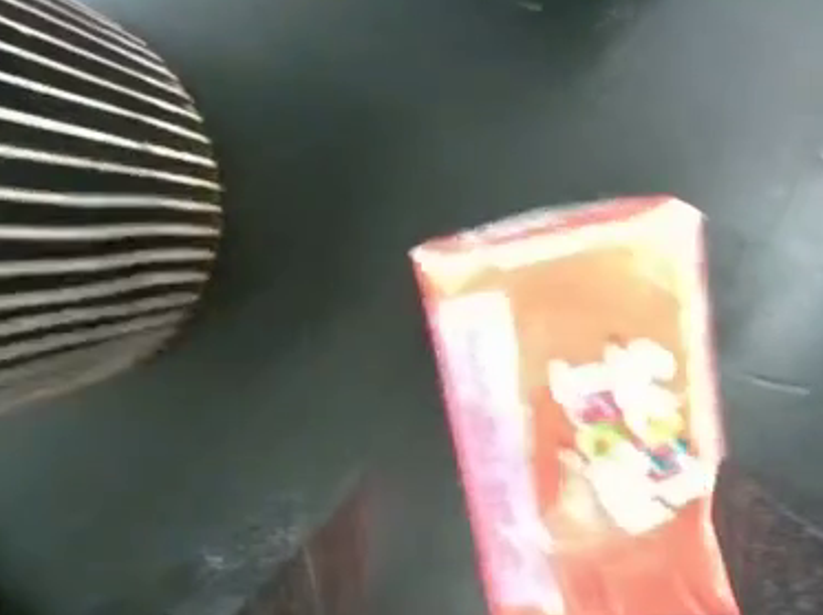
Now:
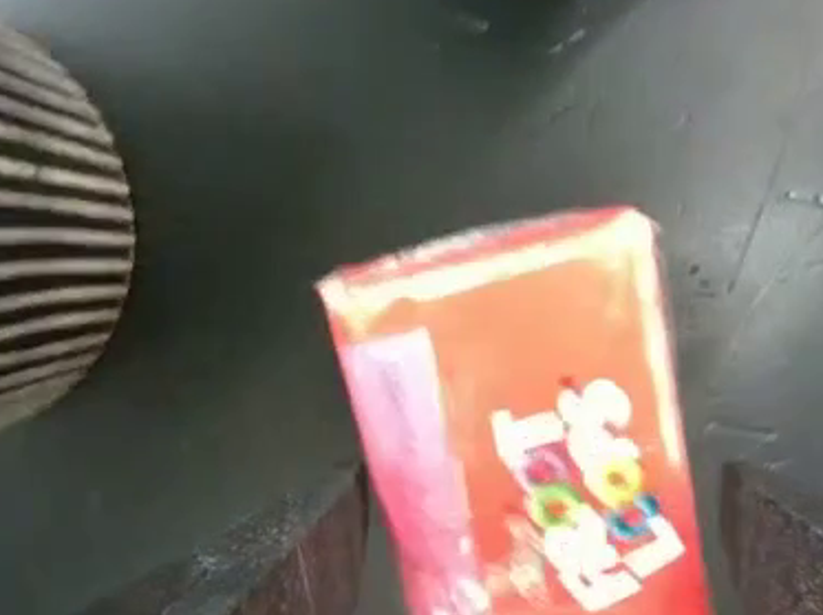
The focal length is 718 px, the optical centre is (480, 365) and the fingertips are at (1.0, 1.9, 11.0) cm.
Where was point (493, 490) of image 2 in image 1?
[551, 426]
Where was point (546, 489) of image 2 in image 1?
[595, 427]
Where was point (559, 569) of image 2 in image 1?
[603, 496]
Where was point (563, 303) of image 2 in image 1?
[616, 274]
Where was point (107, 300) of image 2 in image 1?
[198, 260]
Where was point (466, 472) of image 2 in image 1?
[530, 410]
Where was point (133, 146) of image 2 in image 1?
[218, 123]
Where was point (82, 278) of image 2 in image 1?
[178, 241]
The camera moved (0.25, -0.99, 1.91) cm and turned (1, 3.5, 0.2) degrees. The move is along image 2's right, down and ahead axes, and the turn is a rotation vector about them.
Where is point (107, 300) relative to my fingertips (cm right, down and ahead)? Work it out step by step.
Match in image 1: (198, 260)
Lens distortion: small
Without the rotation = (198, 260) rotated by (-1, -3.5, -0.2) degrees = (146, 271)
Disparity in x = 146 - 107 = 39 px
Pixels from centre = 146 - 480 = -334 px
Depth = (focal length * move right - pixels from centre * move ahead) / disparity = (718 * 0.25 - (-334) * 1.91) / 39 = (179.5 - (-637.94)) / 39 = 817.44 / 39 = 21.0 cm
Right of the camera = (x - centre x) * depth / focal length = (107 - 480) * 21.0 / 718 = -10.9 cm
Down from the camera = (y - centre y) * depth / focal length = (300 - 365) * 21.0 / 718 = -1.9 cm
Offset = (right, down, depth) - fingertips = (-10.9, -1.9, 21.0) - (1.0, 1.9, 11.0) = (-11.9, -3.8, 10.0) cm
Between the fingers? no
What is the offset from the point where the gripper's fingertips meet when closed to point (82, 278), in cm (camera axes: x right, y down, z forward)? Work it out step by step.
Match in image 1: (178, 241)
Lens distortion: small
Without the rotation = (178, 241) rotated by (-1, -3.5, -0.2) degrees = (125, 252)
Disparity in x = 125 - 82 = 43 px
Pixels from centre = 125 - 480 = -355 px
Depth = (focal length * move right - pixels from centre * move ahead) / disparity = (718 * 0.25 - (-355) * 1.91) / 43 = (179.5 - (-678.05)) / 43 = 857.55 / 43 = 19.9 cm
Right of the camera = (x - centre x) * depth / focal length = (82 - 480) * 19.9 / 718 = -11.0 cm
Down from the camera = (y - centre y) * depth / focal length = (278 - 365) * 19.9 / 718 = -2.4 cm
Offset = (right, down, depth) - fingertips = (-11.0, -2.4, 19.9) - (1.0, 1.9, 11.0) = (-12.0, -4.3, 8.9) cm
Between the fingers? no
